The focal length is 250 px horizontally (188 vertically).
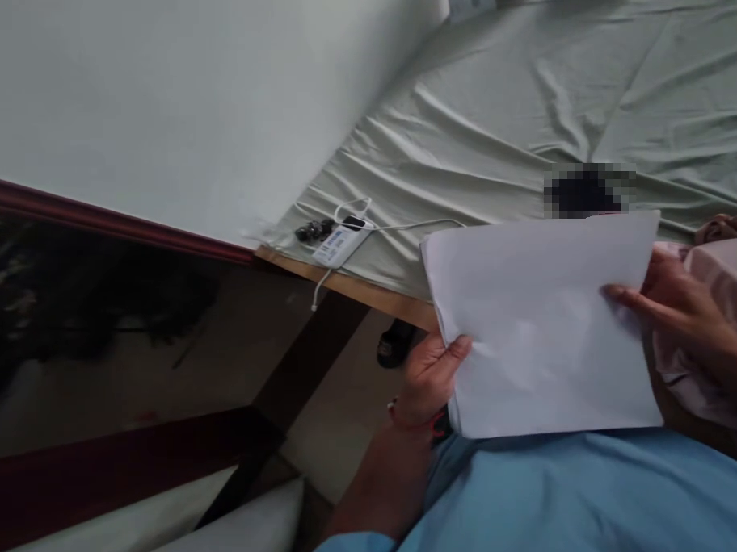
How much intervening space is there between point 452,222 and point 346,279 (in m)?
0.269

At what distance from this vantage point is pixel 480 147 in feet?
1.594

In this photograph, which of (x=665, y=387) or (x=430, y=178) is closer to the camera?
(x=665, y=387)

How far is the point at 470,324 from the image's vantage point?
244mm

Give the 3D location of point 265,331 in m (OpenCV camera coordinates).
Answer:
(-0.510, 0.402, 1.715)

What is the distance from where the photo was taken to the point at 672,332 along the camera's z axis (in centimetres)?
14.2

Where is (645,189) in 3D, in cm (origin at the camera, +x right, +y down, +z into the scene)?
(38.2, -17.3, 24.9)

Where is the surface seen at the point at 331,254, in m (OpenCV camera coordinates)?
(-0.069, -0.059, 0.605)

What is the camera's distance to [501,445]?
10.37 inches

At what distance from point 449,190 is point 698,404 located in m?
0.554

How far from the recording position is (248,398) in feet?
5.420

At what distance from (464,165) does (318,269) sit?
0.433 m

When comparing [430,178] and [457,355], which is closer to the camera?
[457,355]

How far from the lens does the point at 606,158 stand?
304 millimetres

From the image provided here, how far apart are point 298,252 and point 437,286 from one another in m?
0.566

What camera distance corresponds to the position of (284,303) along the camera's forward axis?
1.673 meters

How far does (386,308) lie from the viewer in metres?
0.486

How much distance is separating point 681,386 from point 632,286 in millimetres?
158

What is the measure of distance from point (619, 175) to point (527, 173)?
0.151 metres

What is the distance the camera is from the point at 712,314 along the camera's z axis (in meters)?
0.121
